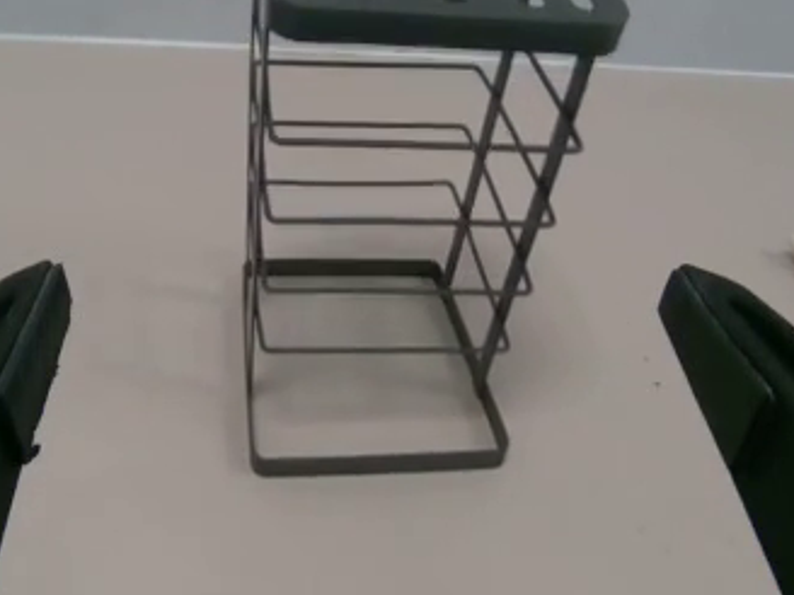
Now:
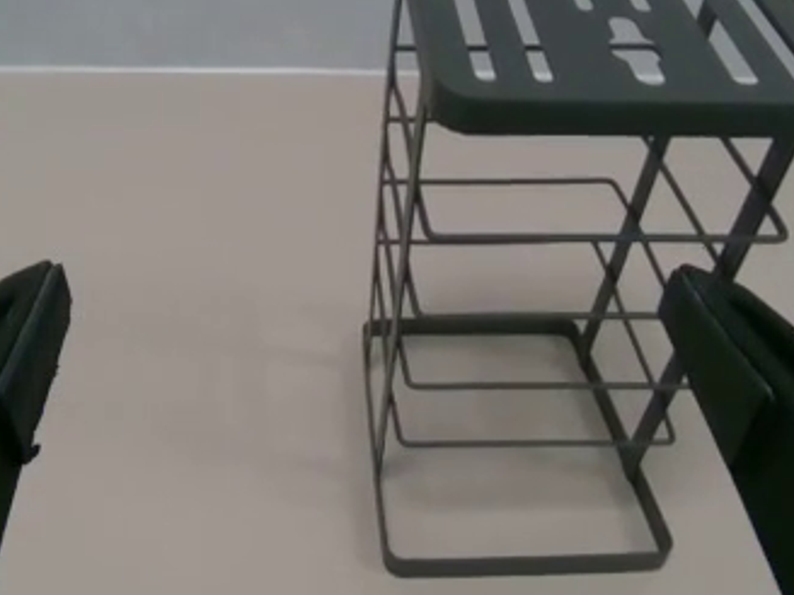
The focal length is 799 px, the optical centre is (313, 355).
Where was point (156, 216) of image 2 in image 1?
[49, 170]
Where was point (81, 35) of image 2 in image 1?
out of view
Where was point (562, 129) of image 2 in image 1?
[379, 35]
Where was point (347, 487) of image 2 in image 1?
[221, 403]
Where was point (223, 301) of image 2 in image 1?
[112, 245]
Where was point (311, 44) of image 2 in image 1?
[208, 19]
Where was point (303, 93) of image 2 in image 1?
[200, 64]
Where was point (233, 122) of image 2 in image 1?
[130, 88]
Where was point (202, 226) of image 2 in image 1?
[94, 179]
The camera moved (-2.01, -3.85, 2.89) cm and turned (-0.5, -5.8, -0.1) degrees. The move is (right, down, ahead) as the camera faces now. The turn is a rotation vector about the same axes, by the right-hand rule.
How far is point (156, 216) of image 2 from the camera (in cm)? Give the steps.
Same point in image 1: (49, 170)
Lens distortion: small
Corrected for the turn = (49, 170) rotated by (0.5, 5.8, 0.1) degrees = (136, 167)
Shift in y = 167 - 216 = -49 px
Pixels from centre = 167 - 355 = -188 px
Depth = (focal length * move down - pixels from centre * move ahead) / shift = (799 * (-3.85) - (-188) * 2.89) / (-49) = (-3076.15 - (-543.32)) / (-49) = -2532.83 / (-49) = 51.7 cm
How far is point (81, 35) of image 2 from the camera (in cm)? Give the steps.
Same point in image 1: out of view, so can't triangulate
Estimated depth: about 68.1 cm
